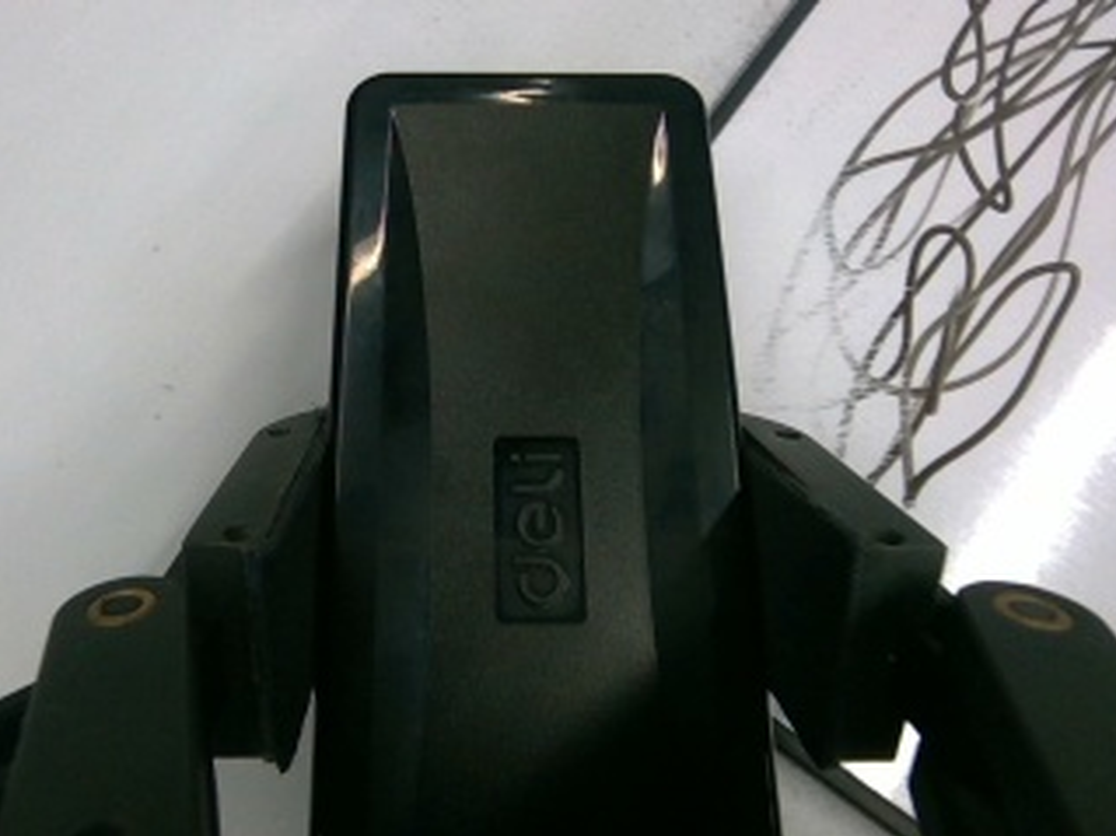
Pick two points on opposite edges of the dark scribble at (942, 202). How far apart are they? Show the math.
True size ≈ 4.0 cm
Edges: (851, 157), (1079, 272)
Size in the image = √((1079 - 851)² + (272 - 157)²) = 255 px
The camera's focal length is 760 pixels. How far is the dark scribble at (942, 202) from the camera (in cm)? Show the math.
Depth = focal length × true size / size in the image = 760 × 4.0 / 255 = 11.9 cm
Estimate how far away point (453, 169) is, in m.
0.087
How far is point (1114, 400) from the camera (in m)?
0.116
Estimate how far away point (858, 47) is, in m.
0.137
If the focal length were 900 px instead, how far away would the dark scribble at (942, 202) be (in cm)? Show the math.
Depth = focal length × true size / size in the image = 900 × 4.0 / 255 = 14.1 cm
